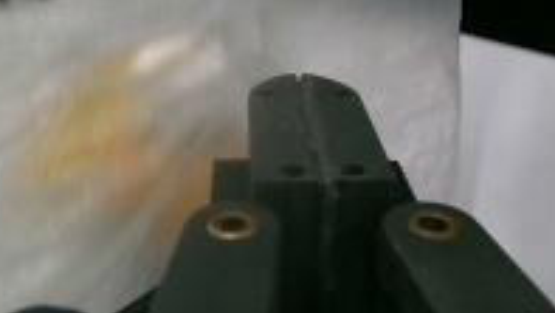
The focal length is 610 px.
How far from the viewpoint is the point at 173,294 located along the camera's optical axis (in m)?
0.061

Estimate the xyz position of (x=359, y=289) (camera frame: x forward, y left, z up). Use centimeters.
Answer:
(8.3, -1.0, -1.7)

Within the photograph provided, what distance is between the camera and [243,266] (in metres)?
0.065

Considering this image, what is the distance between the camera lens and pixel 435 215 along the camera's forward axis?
0.078m

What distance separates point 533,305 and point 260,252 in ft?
0.089

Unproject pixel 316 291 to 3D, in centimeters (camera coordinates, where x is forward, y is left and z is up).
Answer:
(8.3, -0.5, -1.7)

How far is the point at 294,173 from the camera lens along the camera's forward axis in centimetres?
8.5

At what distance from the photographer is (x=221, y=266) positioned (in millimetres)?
65

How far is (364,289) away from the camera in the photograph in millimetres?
83

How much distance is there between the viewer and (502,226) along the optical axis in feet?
1.206

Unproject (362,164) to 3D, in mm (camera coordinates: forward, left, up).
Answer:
(86, -12, -1)

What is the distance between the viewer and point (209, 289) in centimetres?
6.2

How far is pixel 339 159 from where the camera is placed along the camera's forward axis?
0.087m
